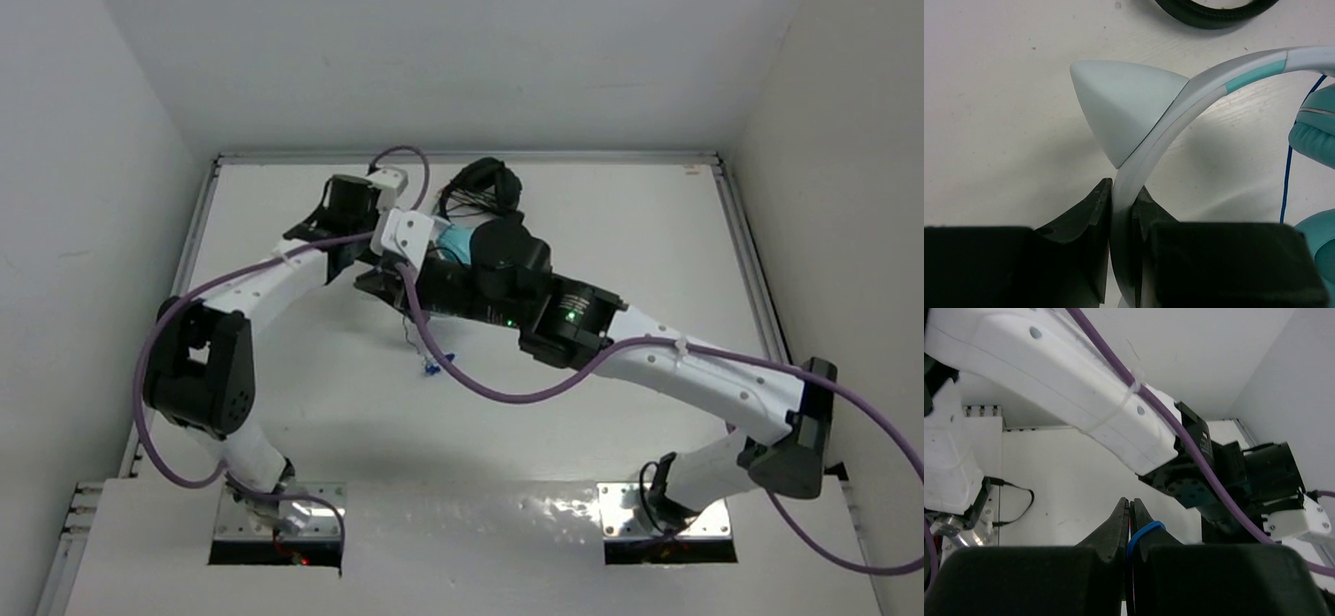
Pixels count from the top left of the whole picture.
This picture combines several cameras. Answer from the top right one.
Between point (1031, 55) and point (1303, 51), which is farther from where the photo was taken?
point (1031, 55)

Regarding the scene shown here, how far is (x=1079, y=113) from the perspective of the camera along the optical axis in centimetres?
26.2

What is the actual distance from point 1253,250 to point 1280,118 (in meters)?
0.273

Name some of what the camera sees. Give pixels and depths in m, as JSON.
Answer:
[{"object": "pale headband", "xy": [1194, 91], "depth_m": 0.099}, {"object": "teal cups", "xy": [1315, 132], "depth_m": 0.111}]

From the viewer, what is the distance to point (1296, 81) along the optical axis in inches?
10.18

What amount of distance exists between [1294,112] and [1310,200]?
0.096 meters

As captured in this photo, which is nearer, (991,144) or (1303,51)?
(1303,51)

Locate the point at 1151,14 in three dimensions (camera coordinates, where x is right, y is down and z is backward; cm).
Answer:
(2.0, -14.7, -25.5)

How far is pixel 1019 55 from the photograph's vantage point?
258 millimetres

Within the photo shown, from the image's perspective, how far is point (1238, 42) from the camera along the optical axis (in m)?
0.257

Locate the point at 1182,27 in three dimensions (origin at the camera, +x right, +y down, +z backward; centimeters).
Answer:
(5.3, -13.4, -25.6)

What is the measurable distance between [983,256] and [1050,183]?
243mm

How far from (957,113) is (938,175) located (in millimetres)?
70

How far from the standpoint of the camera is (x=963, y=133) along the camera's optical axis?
263 millimetres

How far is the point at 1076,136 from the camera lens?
0.263 m

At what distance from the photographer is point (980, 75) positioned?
0.260 m

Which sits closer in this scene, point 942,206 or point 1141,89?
point 1141,89

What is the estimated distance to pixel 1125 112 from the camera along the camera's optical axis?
104mm
